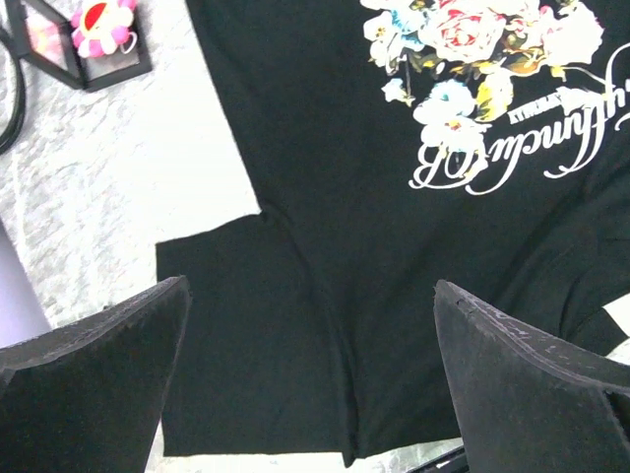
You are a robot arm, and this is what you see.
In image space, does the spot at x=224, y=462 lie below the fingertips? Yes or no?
Yes

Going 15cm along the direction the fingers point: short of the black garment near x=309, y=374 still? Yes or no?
No

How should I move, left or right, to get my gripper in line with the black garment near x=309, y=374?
Left

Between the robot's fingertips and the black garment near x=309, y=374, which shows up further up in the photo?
The robot's fingertips

